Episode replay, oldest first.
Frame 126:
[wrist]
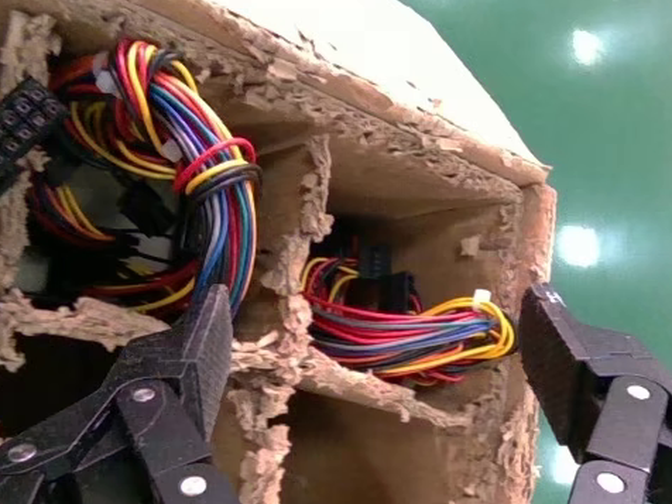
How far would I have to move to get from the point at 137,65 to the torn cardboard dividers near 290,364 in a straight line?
It comes to 10.0 cm.

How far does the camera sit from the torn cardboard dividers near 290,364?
Approximately 20.0 cm.

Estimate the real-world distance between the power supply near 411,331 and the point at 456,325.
1.7 cm or so.

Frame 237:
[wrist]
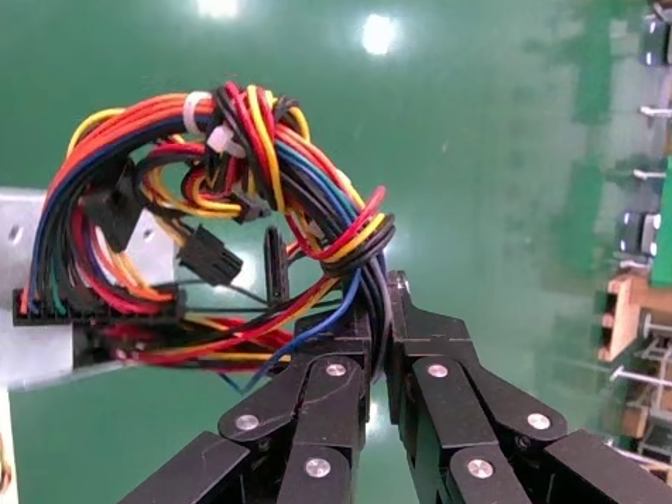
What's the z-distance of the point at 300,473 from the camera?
8.8 cm.

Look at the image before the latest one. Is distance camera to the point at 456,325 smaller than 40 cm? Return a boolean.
true

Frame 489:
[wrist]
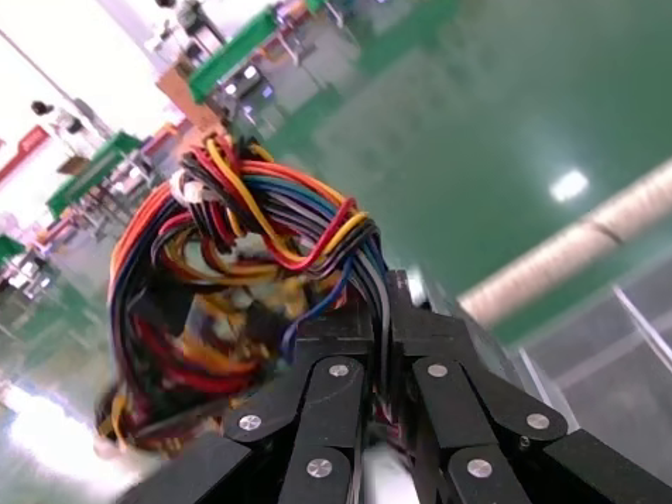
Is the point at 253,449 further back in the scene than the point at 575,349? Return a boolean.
false

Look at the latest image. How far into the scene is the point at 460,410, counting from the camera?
The camera is 10.2 cm from the point at 460,410.

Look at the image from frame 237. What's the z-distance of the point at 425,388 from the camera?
Around 10.9 cm.

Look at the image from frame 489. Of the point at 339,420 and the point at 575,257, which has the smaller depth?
That would be the point at 339,420.

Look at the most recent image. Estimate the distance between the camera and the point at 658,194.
Looks like 39.7 cm.

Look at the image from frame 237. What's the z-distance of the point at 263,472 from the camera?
About 9.9 cm from the camera.

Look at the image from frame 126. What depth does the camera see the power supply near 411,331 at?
Depth: 23.0 cm.

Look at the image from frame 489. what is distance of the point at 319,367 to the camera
That's 11.9 cm.

